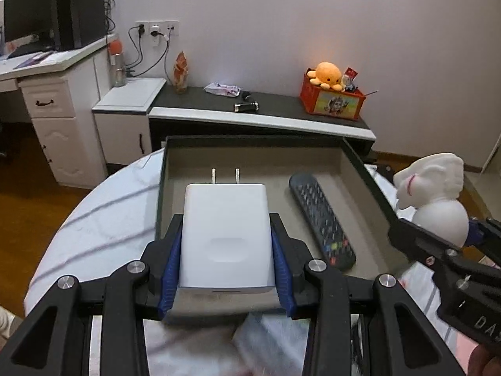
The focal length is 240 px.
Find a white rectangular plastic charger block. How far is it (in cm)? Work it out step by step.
Pixel: (225, 233)
Edges: (181, 238), (270, 238)
Size in the image = 270 - 181 = 89 px
True size: about 3.9 cm
Distance from the camera = focal length * true size / size in the image = 240 * 3.9 / 89 = 10.5 cm
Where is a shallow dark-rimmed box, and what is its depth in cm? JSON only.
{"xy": [265, 159], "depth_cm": 36.4}
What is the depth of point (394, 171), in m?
1.513
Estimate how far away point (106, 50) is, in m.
1.098
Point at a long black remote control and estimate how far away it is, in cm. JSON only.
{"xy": [337, 251], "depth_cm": 24.7}
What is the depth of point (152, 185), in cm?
32.9
